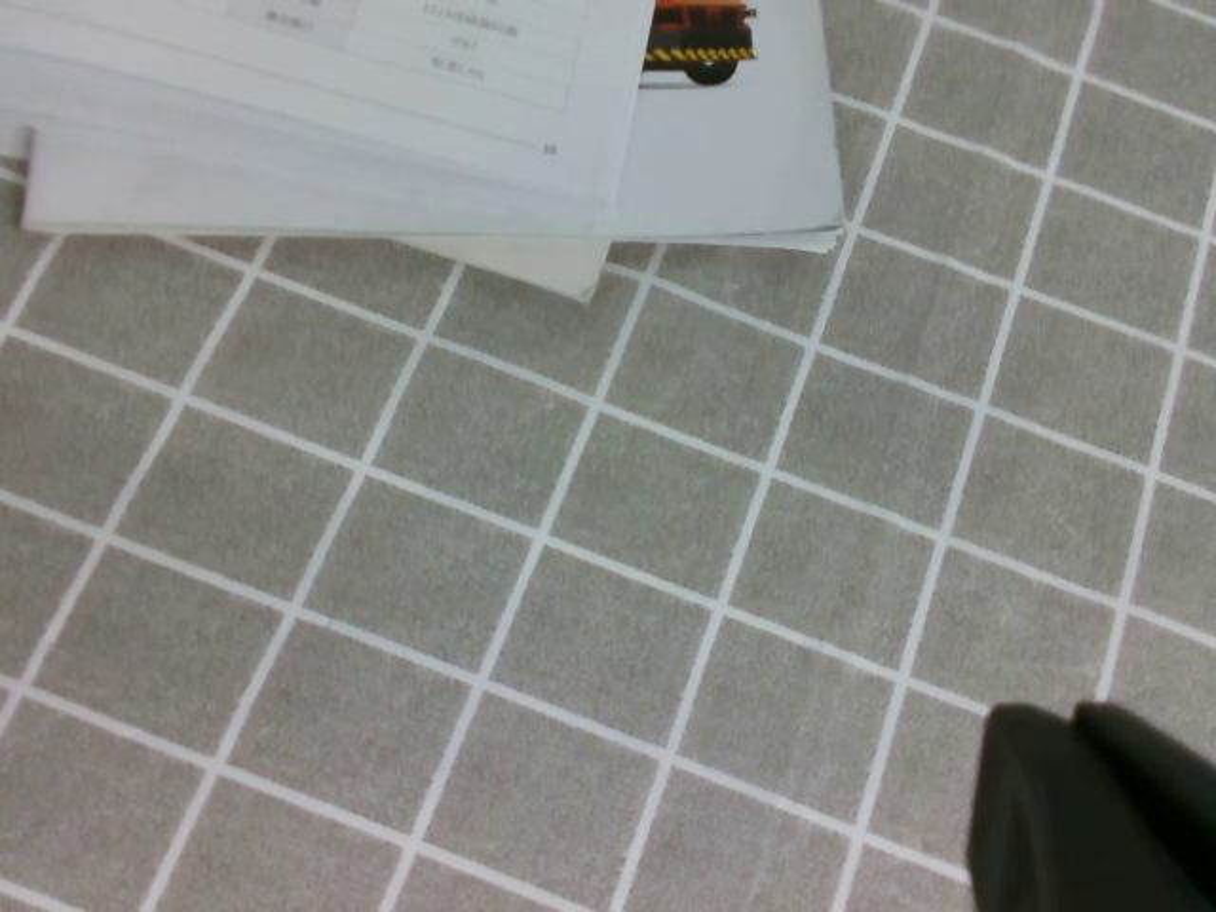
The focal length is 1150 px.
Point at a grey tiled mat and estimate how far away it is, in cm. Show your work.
Location: (477, 572)
Endpoints: (337, 541), (501, 605)
Size in pixels = √((501 - 337)² + (605 - 541)²) = 176 px
Physical size ≈ 4.4 cm
Depth = focal length · physical size / size in pixels = 1150 · 4.4 / 176 = 28.8 cm
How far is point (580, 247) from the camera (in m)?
0.314
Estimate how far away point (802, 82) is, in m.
0.336
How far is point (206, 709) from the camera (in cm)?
27.4
